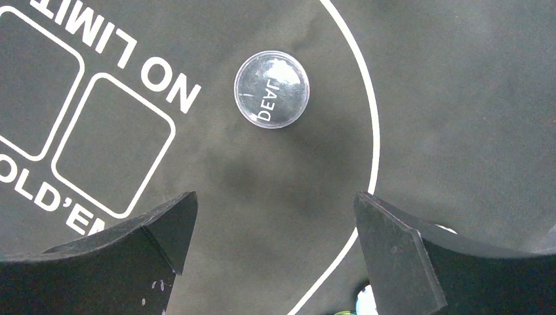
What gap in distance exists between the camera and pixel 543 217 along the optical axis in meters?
0.190

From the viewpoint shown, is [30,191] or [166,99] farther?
[30,191]

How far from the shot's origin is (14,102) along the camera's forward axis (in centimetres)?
21.0

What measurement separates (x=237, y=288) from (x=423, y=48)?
0.216 m

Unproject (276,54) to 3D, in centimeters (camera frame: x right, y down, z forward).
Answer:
(-0.1, -6.8, 18.4)

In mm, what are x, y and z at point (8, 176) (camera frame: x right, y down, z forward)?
(-215, 13, 224)

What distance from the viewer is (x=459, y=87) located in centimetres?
17.8

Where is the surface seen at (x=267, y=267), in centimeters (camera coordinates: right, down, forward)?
(-0.9, 8.2, 21.9)

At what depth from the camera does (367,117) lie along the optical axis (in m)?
0.188

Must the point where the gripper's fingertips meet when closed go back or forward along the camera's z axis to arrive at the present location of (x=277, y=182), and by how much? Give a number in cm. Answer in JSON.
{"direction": "forward", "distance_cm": 5.4}

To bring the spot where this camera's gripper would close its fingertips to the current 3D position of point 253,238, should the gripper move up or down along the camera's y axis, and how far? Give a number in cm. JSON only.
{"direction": "down", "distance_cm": 4.0}

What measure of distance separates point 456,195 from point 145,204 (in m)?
0.225

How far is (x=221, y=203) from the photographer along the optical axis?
0.693 ft

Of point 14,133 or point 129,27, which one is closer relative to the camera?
point 129,27

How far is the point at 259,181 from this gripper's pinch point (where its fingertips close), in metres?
0.057

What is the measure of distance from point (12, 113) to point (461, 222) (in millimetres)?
338

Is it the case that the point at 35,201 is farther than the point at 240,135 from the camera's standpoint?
Yes

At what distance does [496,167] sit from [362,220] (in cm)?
12.0

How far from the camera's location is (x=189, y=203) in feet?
0.450

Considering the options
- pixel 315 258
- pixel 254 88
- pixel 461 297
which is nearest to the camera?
pixel 461 297

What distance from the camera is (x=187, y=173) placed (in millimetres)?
209

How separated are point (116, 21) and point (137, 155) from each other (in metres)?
0.092

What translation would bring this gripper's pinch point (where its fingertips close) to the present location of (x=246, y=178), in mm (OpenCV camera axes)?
(-21, -6, 56)

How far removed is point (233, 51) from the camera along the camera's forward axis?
18.7 centimetres

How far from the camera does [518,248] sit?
0.644ft

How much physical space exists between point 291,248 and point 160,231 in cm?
12.8

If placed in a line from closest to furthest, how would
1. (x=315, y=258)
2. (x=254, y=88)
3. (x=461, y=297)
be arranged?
(x=461, y=297), (x=254, y=88), (x=315, y=258)
